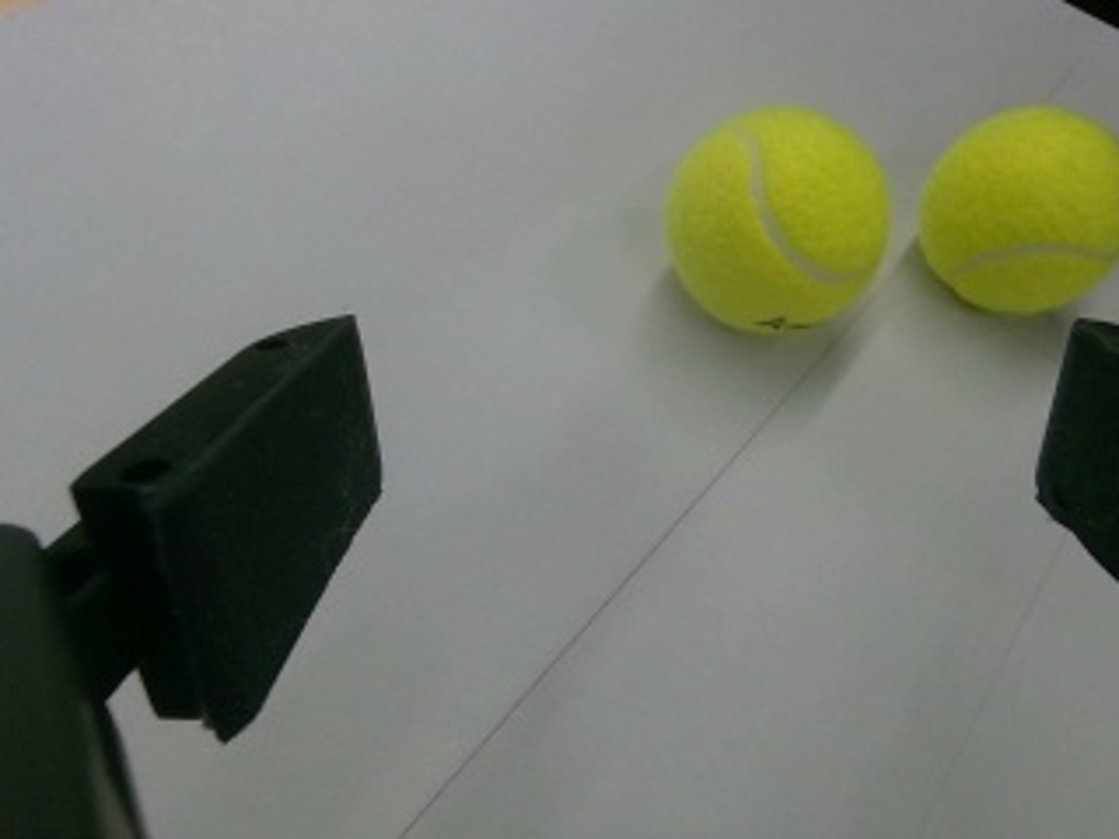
1. How far should the jaws open to grab the tennis ball at <781, 201>? Use a full sentence.
Width-wise, the tennis ball at <781, 201> comes in at 62 millimetres.
